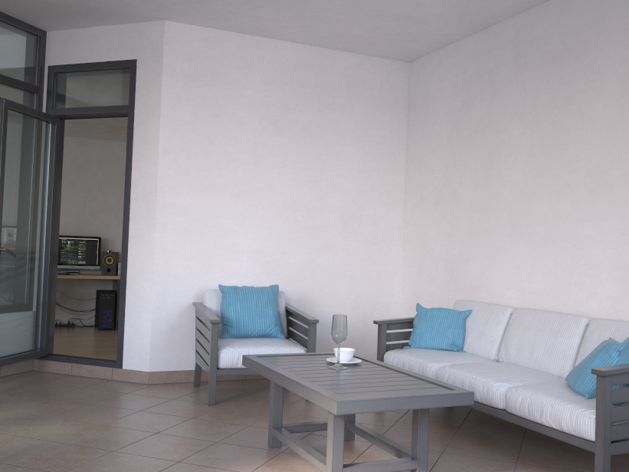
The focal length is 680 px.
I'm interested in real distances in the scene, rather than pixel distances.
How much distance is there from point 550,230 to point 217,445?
8.49 feet

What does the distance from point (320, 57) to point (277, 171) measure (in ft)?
3.63

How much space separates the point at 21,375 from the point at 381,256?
3.22m

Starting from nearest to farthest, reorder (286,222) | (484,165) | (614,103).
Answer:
(614,103) → (484,165) → (286,222)

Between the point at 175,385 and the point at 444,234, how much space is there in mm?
2517

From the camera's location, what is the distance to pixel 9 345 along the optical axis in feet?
17.4

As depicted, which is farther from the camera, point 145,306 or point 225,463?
point 145,306

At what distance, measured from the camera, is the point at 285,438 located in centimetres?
360

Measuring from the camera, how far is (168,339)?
5441 mm

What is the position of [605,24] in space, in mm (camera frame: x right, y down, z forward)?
(1832, -1328, 4230)

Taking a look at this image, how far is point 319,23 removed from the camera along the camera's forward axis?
5366 mm

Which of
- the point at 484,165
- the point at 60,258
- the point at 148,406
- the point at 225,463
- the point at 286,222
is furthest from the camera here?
the point at 60,258

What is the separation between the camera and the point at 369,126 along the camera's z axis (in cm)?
619

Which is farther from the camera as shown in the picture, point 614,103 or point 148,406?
point 148,406

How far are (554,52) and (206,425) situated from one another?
3.38 metres

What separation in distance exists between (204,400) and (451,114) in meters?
3.05

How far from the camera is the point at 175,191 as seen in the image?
5469 millimetres

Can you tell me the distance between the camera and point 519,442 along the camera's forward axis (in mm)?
4054

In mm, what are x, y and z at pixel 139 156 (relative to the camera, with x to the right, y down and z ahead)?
(-1405, -638, 5478)

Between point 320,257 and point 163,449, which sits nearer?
point 163,449

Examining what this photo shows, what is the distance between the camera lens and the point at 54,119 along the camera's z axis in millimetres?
5694

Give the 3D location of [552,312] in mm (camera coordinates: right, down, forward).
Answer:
(1515, 484, 4306)

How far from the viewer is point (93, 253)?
9.68 meters
